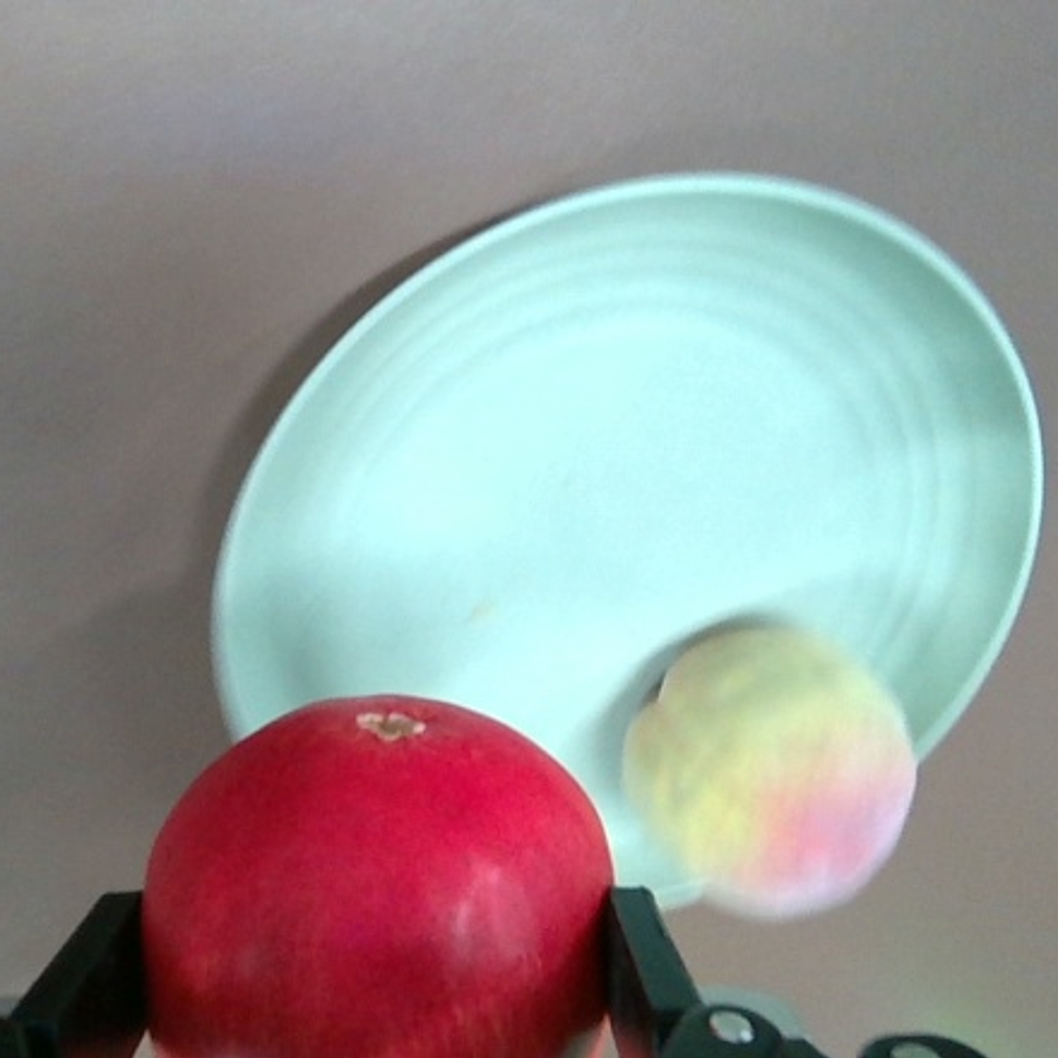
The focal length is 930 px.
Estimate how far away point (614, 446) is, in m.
0.24
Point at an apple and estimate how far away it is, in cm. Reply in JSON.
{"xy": [378, 893], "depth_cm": 11.7}
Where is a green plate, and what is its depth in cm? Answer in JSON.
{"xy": [626, 434], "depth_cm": 23.9}
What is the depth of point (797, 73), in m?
0.21
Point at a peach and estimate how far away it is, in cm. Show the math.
Position in the image: (768, 770)
Edge pixels: (656, 693), (891, 853)
Apparent size = sqrt((891 - 656)^2 + (853 - 693)^2) = 284 px
Physical size: about 7.2 cm
Distance = focal length * physical size / apparent size = 930 * 7.2 / 284 = 23.6 cm
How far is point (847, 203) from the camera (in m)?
0.22
